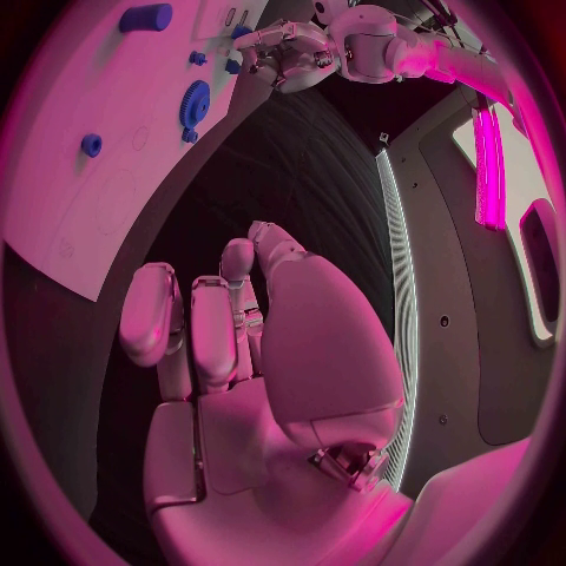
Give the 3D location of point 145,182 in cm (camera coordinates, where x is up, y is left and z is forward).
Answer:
(10.9, 18.0, 15.3)

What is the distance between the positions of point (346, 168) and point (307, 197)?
0.813 metres

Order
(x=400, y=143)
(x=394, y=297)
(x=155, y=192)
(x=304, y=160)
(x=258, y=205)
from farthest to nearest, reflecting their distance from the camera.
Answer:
(x=400, y=143), (x=394, y=297), (x=304, y=160), (x=258, y=205), (x=155, y=192)

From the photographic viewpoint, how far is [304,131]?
1.114 metres

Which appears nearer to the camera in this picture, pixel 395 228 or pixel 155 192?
pixel 155 192

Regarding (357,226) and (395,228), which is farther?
(395,228)

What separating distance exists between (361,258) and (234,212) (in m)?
0.980

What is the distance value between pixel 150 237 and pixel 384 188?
2751mm

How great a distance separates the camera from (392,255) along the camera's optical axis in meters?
1.539

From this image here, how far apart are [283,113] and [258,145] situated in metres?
0.517

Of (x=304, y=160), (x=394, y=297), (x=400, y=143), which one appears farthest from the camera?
(x=400, y=143)

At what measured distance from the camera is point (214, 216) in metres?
0.611

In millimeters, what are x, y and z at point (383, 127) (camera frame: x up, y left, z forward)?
(2293, -1949, 2013)

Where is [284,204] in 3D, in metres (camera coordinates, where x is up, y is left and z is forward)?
(0.343, -0.034, 0.834)

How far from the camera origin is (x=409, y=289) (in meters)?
1.305

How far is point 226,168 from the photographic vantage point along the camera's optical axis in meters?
0.689

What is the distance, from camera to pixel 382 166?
2149 mm

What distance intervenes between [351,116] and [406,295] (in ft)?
8.160

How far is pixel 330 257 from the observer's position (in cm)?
95.3

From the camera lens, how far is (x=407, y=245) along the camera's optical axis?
1.477 m

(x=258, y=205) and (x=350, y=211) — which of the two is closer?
(x=258, y=205)

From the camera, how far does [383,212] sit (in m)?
1.696

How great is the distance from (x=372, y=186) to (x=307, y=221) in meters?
1.445
